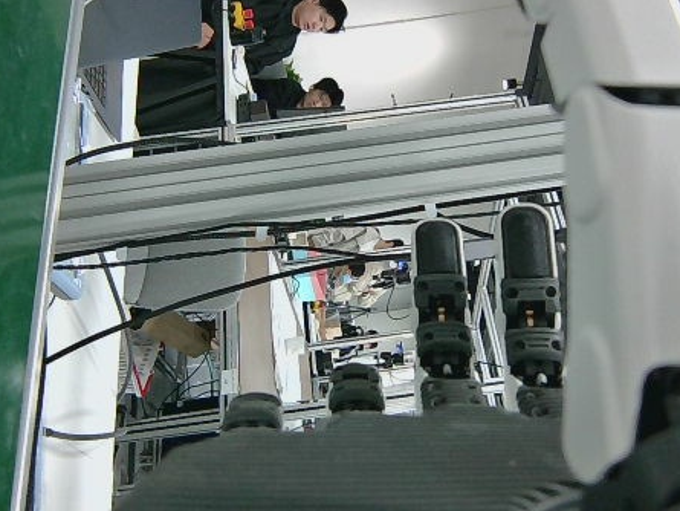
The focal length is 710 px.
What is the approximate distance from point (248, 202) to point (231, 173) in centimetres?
2.6

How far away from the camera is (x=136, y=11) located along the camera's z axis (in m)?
1.204

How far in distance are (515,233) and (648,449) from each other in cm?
21.0

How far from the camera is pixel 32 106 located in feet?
1.199

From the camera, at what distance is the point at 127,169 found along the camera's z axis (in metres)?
0.547

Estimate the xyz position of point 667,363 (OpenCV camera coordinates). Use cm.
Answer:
(4.0, 1.3, 8.5)

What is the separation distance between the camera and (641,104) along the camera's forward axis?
0.314 feet

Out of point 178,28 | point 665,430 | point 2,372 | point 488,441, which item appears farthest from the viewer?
point 178,28

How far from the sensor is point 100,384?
3.797ft

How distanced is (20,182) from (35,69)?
7.2 centimetres

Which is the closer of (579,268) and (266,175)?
(579,268)

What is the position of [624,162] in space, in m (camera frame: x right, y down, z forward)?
(0.038, -0.012, 0.093)

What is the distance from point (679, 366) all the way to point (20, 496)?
294mm

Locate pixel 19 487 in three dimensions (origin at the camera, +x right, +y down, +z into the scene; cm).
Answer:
(-13.3, 9.6, 30.5)

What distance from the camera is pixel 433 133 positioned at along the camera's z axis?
1.779 feet

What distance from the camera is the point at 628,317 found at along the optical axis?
0.088 m

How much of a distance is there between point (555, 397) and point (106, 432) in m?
1.079

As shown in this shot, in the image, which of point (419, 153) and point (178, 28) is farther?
point (178, 28)

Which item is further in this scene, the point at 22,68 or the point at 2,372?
the point at 22,68

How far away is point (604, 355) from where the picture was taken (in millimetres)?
89

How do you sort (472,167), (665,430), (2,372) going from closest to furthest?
(665,430) → (2,372) → (472,167)

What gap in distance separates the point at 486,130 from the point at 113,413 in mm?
893

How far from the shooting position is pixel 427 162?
535 millimetres
